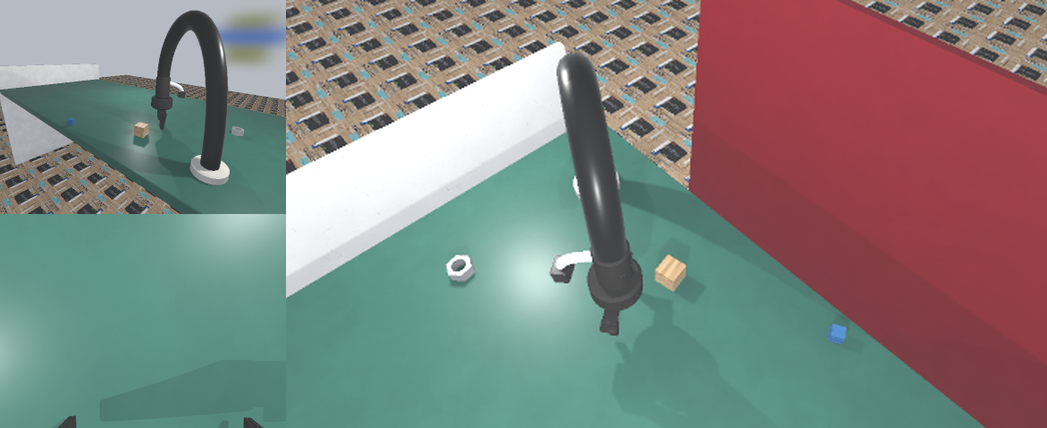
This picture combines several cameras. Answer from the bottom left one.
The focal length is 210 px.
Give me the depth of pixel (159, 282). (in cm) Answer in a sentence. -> The range from the camera to pixel (159, 282) is 11.9 centimetres.
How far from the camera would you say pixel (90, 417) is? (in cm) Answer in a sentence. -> From where the picture was taken, pixel (90, 417) is about 12.7 centimetres away.
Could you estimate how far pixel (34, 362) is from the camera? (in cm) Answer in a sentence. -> Pixel (34, 362) appears at a camera distance of 12.4 centimetres.
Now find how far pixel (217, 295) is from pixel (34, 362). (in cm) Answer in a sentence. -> Going straight from pixel (34, 362) to pixel (217, 295) covers 11.3 centimetres.
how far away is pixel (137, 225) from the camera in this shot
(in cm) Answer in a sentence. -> Pixel (137, 225) lies at roughly 11.6 centimetres from the camera.
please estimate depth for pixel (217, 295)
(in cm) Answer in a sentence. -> Relative to the camera, pixel (217, 295) sits at a depth of 11.9 centimetres.
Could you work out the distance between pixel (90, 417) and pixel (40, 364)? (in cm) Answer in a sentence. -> Measured point to point, pixel (90, 417) and pixel (40, 364) are 4.4 centimetres apart.
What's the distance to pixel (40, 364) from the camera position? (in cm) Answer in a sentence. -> Seen from the camera, pixel (40, 364) lies at a depth of 12.4 centimetres.
